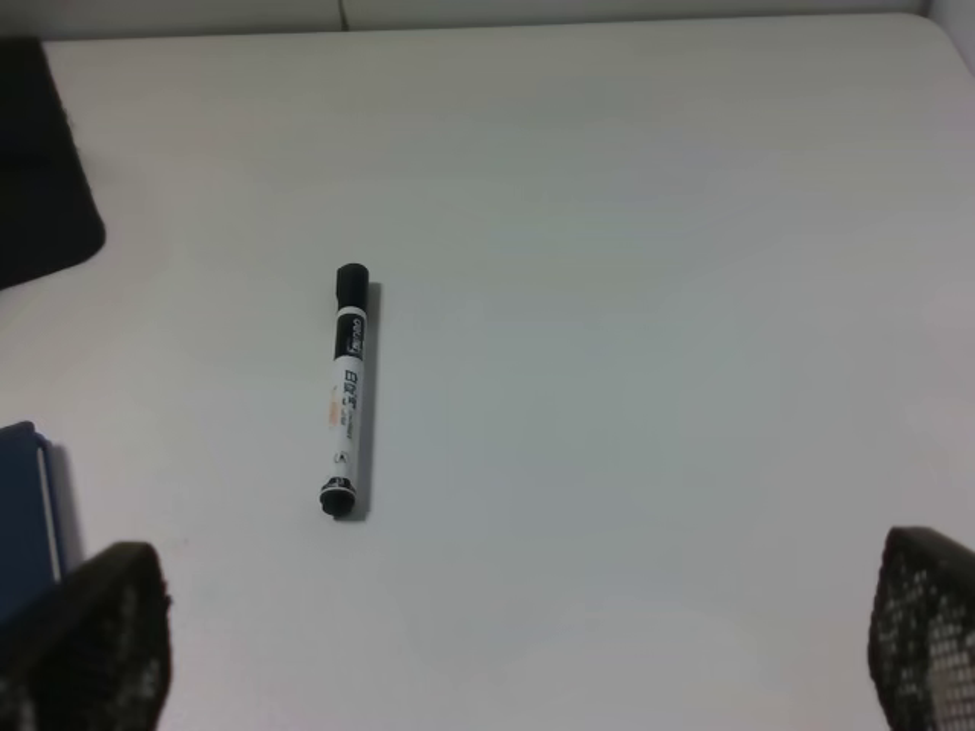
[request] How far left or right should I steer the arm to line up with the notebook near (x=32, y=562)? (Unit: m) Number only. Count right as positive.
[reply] -0.188
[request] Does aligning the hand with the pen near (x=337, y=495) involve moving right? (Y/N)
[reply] N
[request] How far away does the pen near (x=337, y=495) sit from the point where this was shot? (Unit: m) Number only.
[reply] 0.396
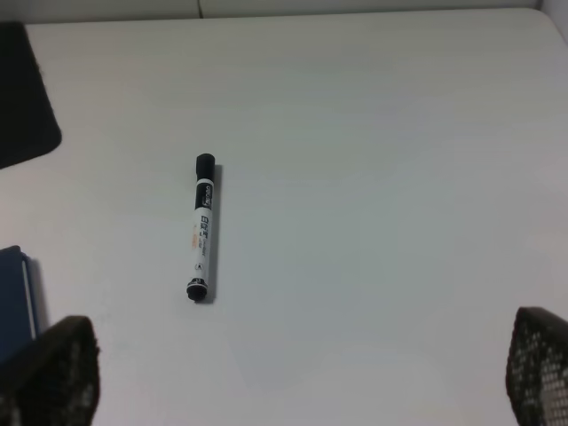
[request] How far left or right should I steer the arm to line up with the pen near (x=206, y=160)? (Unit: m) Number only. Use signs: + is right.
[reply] -0.070
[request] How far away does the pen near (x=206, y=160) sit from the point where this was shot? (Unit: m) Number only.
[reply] 0.475
